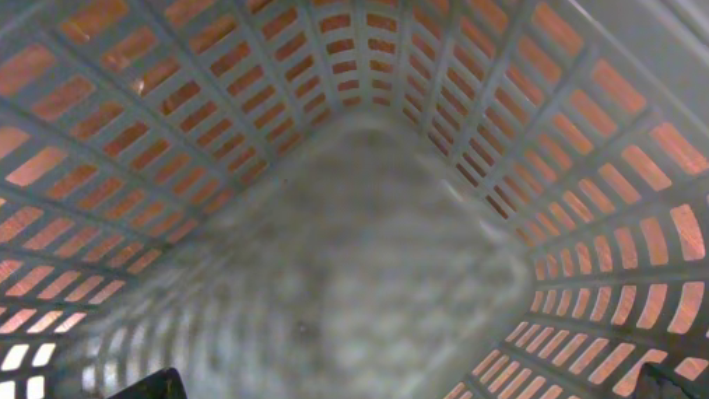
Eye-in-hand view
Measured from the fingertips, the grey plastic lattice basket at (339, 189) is 31.2 centimeters away.
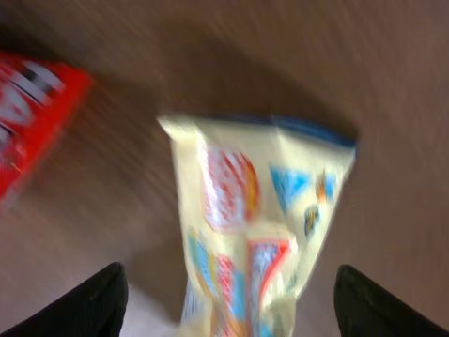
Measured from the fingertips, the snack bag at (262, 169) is 8.5 centimeters away.
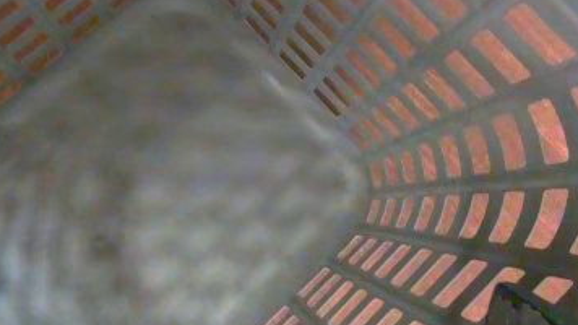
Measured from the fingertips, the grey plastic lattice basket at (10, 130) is 32.8 centimeters away.
